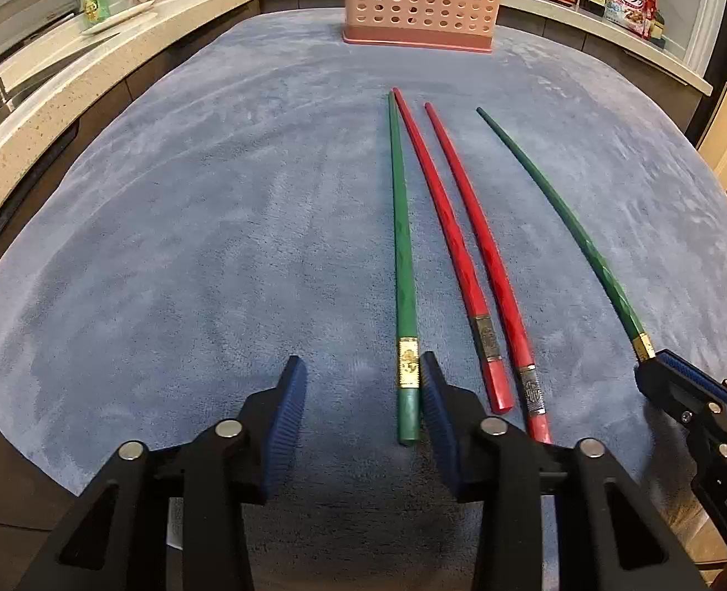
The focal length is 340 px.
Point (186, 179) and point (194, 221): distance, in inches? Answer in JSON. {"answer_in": 1.6}
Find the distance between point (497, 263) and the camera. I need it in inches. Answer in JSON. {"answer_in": 5.8}
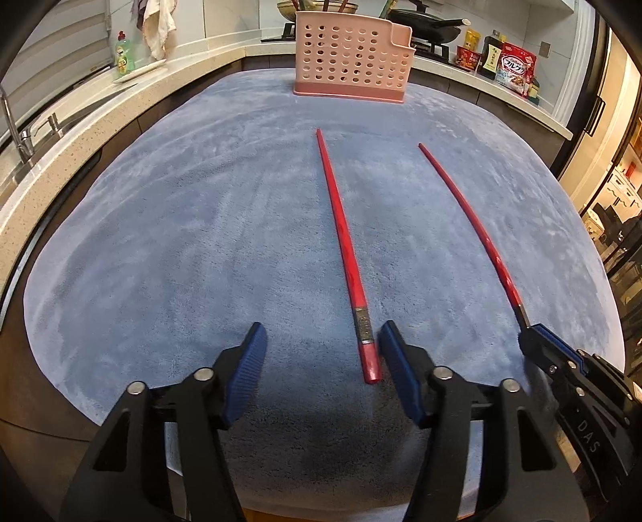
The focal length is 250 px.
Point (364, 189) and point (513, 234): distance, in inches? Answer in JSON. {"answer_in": 5.9}
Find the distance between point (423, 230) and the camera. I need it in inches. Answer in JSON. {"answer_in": 6.7}
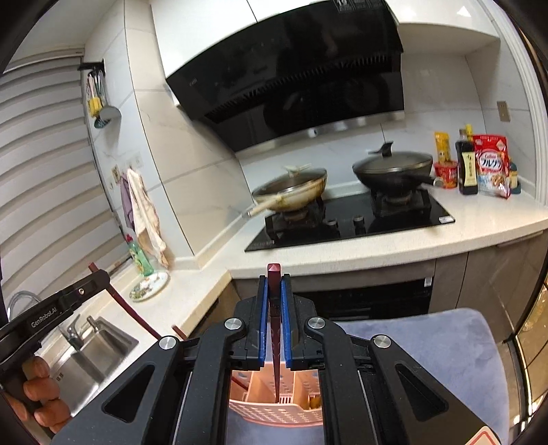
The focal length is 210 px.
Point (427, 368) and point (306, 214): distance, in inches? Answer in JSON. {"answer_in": 28.5}
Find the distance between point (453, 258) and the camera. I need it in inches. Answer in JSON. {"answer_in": 17.9}
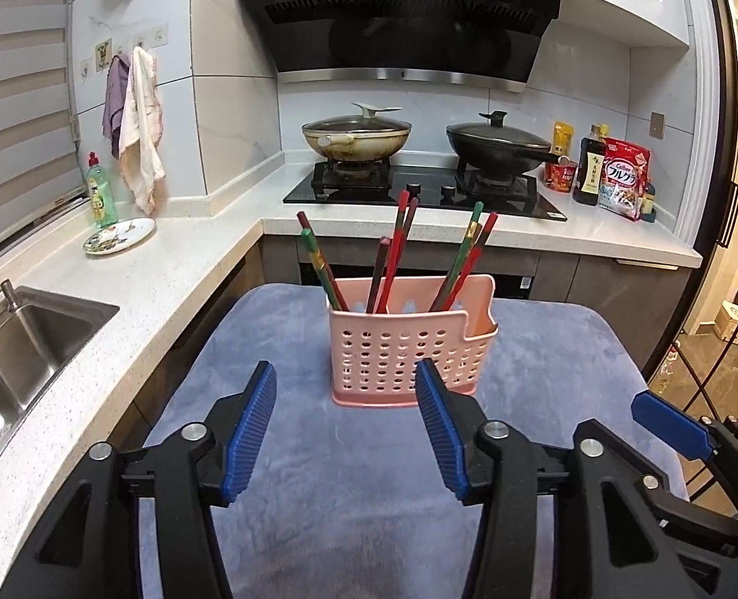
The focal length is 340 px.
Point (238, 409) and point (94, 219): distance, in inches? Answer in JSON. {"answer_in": 41.9}
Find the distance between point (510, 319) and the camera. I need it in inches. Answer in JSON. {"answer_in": 21.5}
